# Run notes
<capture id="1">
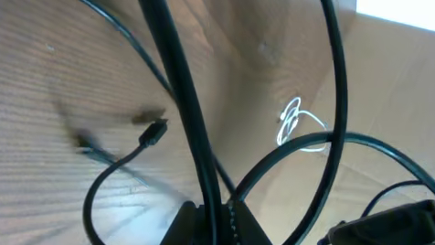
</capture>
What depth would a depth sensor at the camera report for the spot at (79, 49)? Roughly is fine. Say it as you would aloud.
Seven inches
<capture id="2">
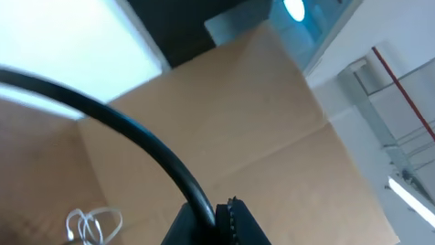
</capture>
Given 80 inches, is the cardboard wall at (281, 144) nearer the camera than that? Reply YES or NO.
YES
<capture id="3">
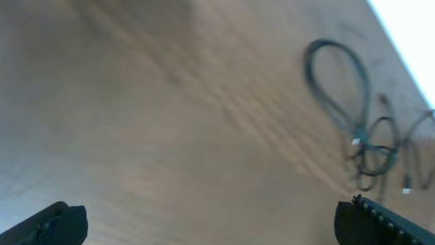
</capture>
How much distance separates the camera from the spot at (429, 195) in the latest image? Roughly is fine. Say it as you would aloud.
Thirty-three inches
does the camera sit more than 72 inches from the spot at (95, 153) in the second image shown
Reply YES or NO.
NO
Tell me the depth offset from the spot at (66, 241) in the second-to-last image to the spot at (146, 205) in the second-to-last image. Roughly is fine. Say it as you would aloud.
Eleven inches
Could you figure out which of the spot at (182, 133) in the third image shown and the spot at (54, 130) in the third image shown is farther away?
The spot at (182, 133) in the third image shown
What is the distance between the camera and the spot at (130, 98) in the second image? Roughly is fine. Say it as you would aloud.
Forty-one inches
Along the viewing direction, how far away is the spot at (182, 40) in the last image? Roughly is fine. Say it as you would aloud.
Twelve inches
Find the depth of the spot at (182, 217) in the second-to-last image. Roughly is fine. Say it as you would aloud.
Three inches
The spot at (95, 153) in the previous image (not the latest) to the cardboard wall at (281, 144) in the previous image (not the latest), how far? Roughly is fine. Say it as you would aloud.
Twenty-five inches
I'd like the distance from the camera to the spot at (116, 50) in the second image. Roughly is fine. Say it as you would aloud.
Thirty-two inches
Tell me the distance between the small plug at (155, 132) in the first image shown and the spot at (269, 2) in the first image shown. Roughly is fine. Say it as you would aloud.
Nine inches
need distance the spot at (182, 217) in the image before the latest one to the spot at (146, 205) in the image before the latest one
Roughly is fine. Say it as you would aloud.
Thirty-eight inches
